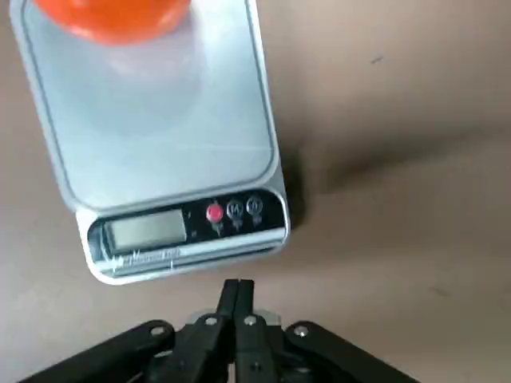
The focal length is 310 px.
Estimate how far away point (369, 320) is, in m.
0.268
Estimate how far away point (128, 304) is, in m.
0.248
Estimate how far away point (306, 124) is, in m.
0.243
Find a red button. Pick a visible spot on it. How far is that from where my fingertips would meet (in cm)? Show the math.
Where the fingertips would meet: at (240, 296), depth ≈ 15.6 cm
Red button: at (214, 212), depth ≈ 22.5 cm
Forward = object depth − fingertip depth = 22.5 − 15.6 = 6.9 cm
Right of the fingertips ≈ -2.3 cm
Down from the fingertips ≈ -3.9 cm
Distance = √(forward² + right² + down²) = √(6.9² + (-2.3)² + (-3.9)²) = 8.3 cm
